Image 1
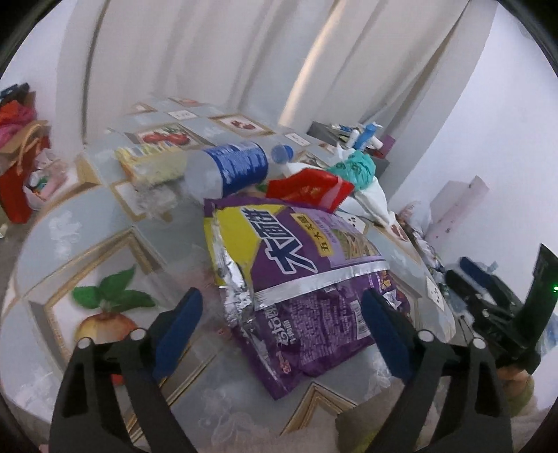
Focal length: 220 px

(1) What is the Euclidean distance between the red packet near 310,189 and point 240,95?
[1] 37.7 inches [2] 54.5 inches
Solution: [1] 37.7 inches
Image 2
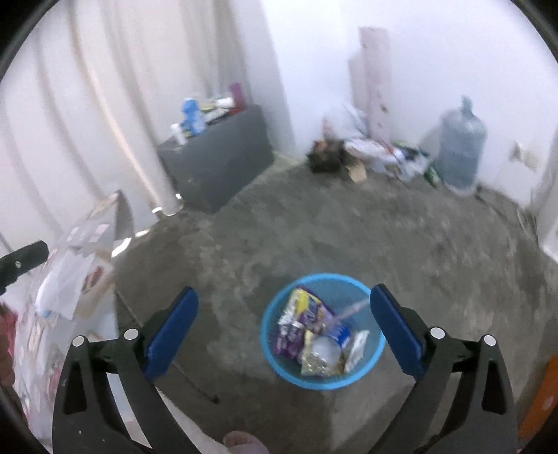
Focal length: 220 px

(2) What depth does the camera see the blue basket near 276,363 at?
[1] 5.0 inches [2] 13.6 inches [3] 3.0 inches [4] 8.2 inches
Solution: [2] 13.6 inches
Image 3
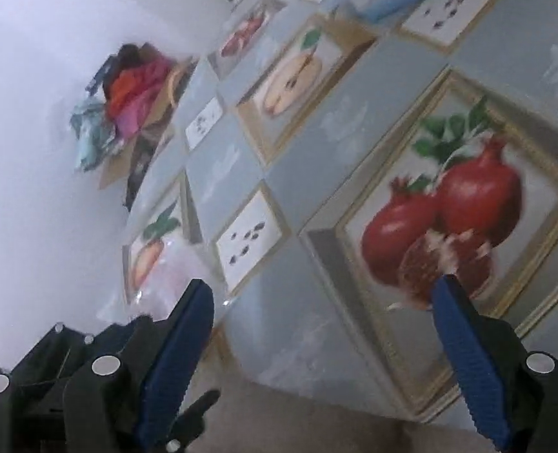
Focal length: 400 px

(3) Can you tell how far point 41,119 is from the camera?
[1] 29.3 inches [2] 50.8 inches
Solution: [2] 50.8 inches
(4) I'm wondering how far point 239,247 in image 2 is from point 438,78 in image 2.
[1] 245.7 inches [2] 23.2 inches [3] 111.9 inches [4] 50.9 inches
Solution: [4] 50.9 inches
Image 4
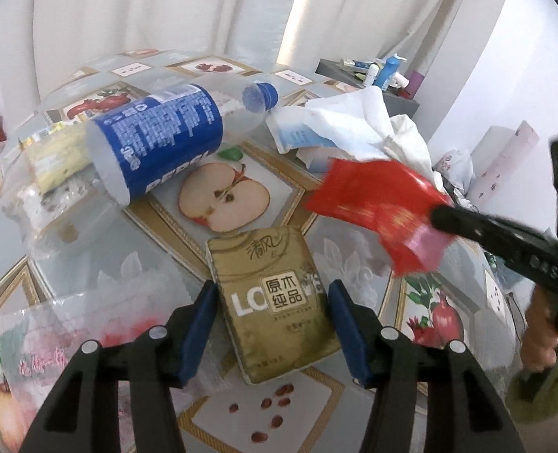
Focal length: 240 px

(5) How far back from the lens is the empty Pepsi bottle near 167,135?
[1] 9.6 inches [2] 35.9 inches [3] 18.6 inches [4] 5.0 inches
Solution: [4] 5.0 inches
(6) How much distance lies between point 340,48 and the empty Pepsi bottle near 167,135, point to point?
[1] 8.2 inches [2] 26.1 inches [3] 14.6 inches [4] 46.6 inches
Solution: [4] 46.6 inches
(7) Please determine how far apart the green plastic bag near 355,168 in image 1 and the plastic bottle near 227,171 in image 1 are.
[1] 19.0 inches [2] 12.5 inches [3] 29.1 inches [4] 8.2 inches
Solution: [4] 8.2 inches
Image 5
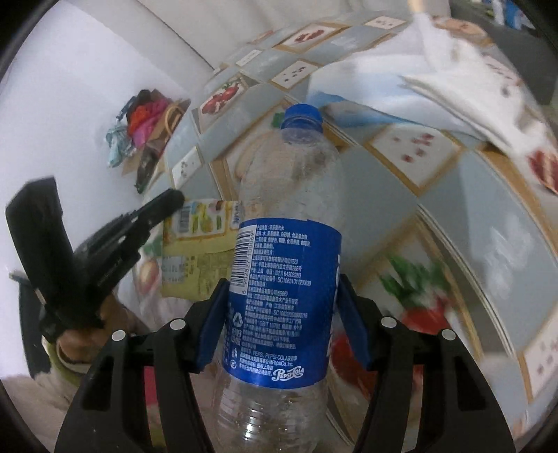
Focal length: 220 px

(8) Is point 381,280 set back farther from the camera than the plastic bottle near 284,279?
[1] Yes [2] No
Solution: [1] Yes
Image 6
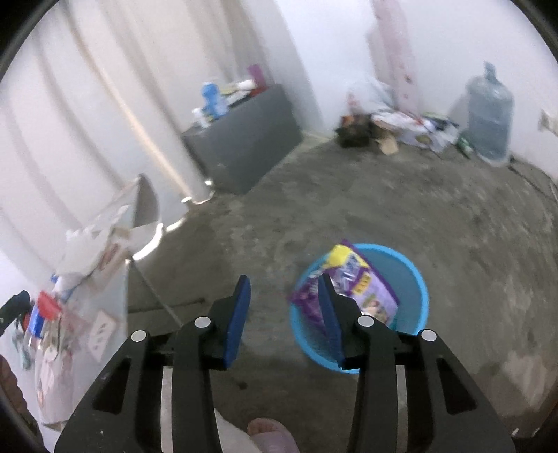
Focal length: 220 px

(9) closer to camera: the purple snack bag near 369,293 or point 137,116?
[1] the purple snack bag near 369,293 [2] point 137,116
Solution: [1] the purple snack bag near 369,293
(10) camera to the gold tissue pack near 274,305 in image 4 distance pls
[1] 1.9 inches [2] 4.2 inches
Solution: [2] 4.2 inches
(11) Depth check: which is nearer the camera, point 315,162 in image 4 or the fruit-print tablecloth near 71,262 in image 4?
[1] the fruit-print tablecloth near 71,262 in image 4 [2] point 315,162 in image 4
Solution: [1] the fruit-print tablecloth near 71,262 in image 4
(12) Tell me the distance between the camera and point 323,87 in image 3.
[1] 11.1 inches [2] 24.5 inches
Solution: [1] 11.1 inches
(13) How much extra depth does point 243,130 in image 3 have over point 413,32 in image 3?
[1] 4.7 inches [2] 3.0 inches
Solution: [1] 4.7 inches
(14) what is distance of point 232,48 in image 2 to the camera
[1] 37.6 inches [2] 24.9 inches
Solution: [1] 37.6 inches
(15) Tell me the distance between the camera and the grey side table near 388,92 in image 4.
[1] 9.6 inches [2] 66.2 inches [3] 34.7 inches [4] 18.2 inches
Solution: [3] 34.7 inches
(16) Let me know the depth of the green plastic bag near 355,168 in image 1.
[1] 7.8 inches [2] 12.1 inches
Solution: [2] 12.1 inches
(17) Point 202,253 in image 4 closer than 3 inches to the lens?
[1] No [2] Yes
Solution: [1] No
